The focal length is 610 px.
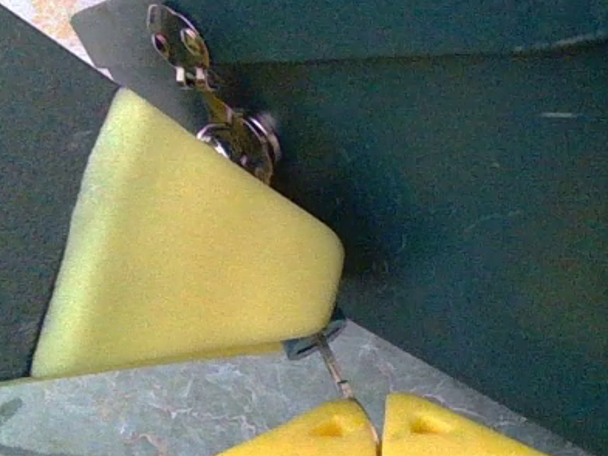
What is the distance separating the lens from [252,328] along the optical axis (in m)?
0.084

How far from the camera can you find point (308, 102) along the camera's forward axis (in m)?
0.088

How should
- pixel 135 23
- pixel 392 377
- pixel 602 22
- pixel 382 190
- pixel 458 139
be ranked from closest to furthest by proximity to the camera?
pixel 602 22
pixel 458 139
pixel 382 190
pixel 135 23
pixel 392 377

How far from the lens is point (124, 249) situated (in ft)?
0.248

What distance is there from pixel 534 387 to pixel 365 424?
0.024 m

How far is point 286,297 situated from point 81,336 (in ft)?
0.087

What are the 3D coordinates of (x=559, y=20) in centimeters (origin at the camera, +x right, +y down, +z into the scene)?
(2.0, -1.6, 4.4)

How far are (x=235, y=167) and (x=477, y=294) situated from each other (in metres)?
0.037

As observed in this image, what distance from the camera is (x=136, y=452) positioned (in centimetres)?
28.2

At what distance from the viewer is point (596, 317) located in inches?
2.51

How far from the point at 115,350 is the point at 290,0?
0.047 metres

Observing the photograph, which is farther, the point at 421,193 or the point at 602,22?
the point at 421,193

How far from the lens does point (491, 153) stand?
0.063m

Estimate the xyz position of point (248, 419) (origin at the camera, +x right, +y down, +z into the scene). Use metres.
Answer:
(-0.021, 0.073, 0.239)

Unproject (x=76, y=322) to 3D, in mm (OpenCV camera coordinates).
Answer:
(-26, 11, 74)

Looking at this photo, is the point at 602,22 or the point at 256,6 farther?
the point at 256,6

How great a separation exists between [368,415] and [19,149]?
0.056 m

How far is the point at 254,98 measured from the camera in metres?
0.102

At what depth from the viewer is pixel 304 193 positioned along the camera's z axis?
0.353ft

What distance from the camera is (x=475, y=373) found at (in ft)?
0.306

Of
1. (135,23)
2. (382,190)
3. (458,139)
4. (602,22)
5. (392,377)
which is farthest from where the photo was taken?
(392,377)

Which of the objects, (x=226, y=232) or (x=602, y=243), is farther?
(x=226, y=232)

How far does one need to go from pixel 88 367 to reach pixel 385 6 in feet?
0.173
